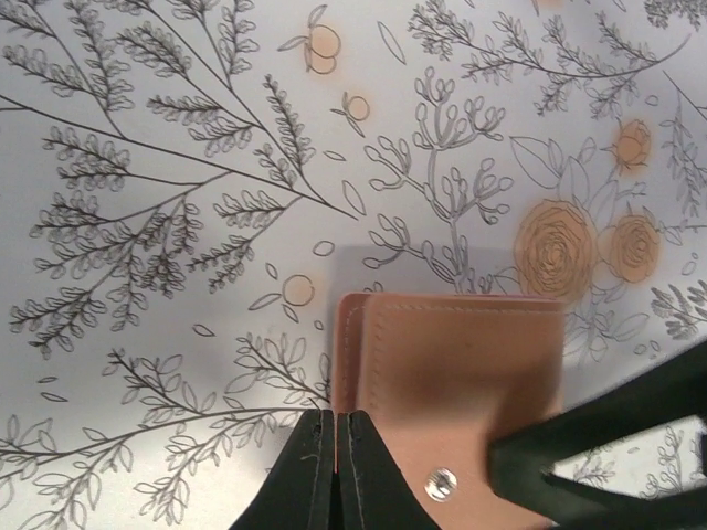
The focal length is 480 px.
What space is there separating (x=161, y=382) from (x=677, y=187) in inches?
8.11

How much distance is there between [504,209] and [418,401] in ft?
0.236

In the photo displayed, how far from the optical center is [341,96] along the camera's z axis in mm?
136

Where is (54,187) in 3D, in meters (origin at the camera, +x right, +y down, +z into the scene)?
(-0.069, -0.018, 0.107)

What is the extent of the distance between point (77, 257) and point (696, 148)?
0.231 m

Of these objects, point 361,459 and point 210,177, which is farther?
point 210,177

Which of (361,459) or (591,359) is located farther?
(591,359)

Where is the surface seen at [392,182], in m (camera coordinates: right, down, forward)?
(0.011, -0.025, 0.144)

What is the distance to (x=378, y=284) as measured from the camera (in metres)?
0.143

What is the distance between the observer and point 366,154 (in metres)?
0.140

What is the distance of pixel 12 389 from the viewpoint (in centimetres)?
10.5

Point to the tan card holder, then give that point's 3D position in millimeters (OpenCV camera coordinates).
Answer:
(460, 370), at (29, 29, 134)

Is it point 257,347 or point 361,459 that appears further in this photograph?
point 257,347

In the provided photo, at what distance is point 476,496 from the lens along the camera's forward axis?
0.460 feet

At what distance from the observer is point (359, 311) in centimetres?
12.9

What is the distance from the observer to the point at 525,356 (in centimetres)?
14.3

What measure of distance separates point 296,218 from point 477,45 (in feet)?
0.272

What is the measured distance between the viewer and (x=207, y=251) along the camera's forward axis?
12.2 centimetres
